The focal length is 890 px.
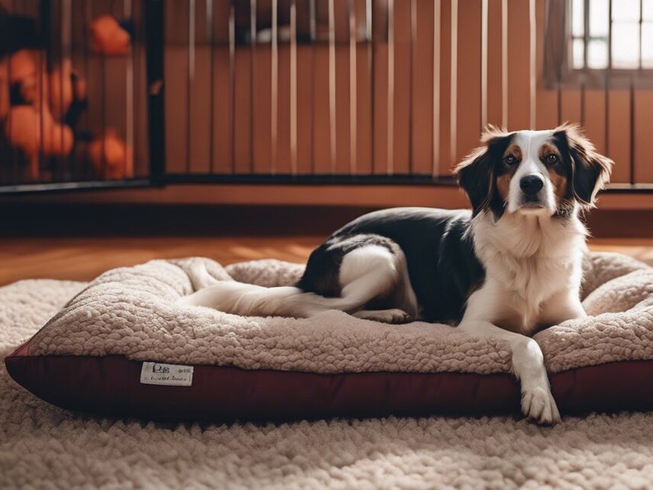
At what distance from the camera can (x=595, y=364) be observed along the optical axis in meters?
1.46

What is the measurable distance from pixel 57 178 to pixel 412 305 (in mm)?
3008

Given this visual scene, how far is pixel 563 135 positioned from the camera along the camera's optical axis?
1819 millimetres

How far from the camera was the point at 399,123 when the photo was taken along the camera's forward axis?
4894 millimetres

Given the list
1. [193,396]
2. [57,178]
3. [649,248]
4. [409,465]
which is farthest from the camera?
[57,178]

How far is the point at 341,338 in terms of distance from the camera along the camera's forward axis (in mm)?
1516

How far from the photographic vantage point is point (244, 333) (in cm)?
153

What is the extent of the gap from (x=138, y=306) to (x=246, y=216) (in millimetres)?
3149

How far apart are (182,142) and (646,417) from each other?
3934 mm

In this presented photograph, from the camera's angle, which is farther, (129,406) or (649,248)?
(649,248)

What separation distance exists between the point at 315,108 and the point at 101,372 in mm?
3604

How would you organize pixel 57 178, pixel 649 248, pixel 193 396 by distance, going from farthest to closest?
pixel 57 178 → pixel 649 248 → pixel 193 396

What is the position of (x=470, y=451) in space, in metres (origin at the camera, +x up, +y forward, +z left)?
(-0.30, 1.29, -0.21)

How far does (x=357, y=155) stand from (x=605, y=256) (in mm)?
2585

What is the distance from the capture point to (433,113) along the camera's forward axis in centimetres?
485

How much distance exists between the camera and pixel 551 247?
179 centimetres

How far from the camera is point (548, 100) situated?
478 cm

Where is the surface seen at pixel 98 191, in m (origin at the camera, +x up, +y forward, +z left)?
(0.25, 4.14, 1.05)

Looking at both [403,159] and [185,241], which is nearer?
[185,241]

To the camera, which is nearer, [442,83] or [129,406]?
[129,406]

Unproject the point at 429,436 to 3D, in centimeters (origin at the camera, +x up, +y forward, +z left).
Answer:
(-29, 136, -16)

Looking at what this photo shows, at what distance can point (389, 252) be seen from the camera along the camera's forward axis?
2.00 metres
